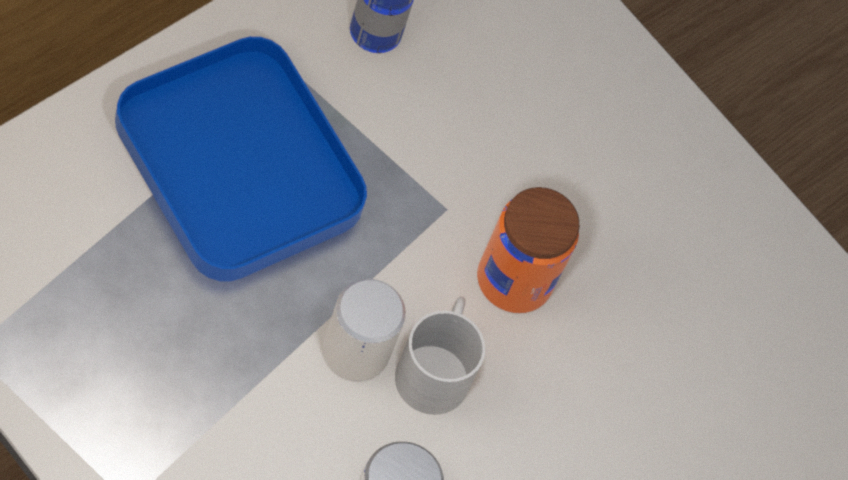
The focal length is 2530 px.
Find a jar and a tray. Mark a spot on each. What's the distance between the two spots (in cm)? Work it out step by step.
Jar: at (528, 250), depth: about 266.6 cm
Tray: at (240, 158), depth: about 281.9 cm
Offset in the image plane: about 33.1 cm
Depth offset = 281.9 - 266.6 = 15.3 cm
Straight-line distance = sqrt(offset in the image plane^2 + depth offset^2) = sqrt(33.1^2 + 15.3^2) = 36.5 cm
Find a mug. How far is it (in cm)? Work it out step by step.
Position in the image: (440, 361)
Edges: (415, 409), (462, 315)
Span in the image = sqrt((462 - 415)^2 + (409 - 315)^2) = 105 px
Physical span: about 11.5 cm
Depth = focal length * physical span / span in the image = 2530 * 11.5 / 105 = 277.1 cm
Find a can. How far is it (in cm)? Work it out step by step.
Position in the image: (364, 329)
Edges: (331, 319), (396, 340)
Span in the image = sqrt((396 - 331)^2 + (340 - 319)^2) = 68 px
Physical span: about 7.1 cm
Depth = focal length * physical span / span in the image = 2530 * 7.1 / 68 = 264.2 cm
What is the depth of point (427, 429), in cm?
271.6
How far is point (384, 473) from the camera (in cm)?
264.7
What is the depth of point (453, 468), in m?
2.70
